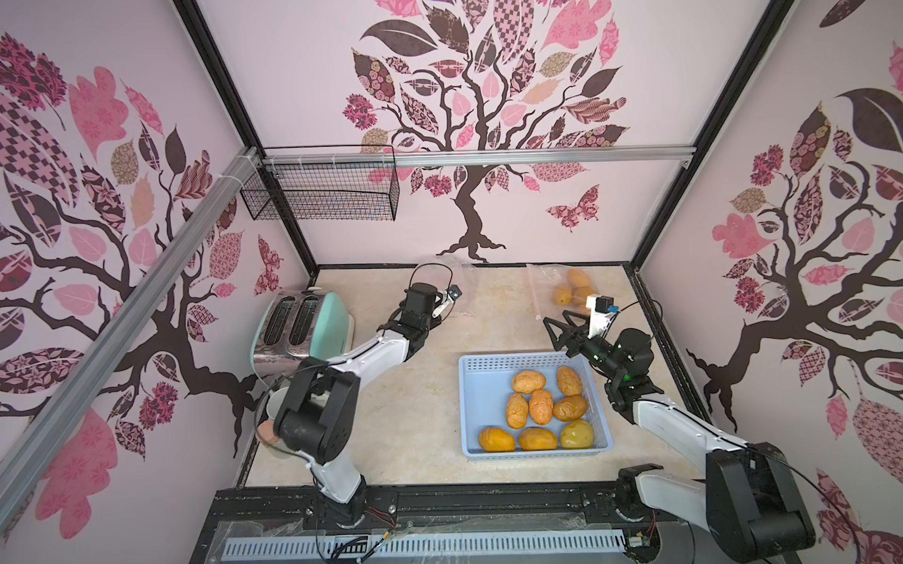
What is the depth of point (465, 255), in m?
1.235
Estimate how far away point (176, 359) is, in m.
0.678
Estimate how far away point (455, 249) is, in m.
1.230
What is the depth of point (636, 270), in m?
1.272
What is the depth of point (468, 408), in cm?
90.0
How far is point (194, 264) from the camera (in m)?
0.725
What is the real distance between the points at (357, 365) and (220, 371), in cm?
49.9
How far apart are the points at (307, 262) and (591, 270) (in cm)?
101.2
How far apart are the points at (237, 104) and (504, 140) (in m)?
0.665
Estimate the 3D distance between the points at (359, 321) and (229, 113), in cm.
62.8
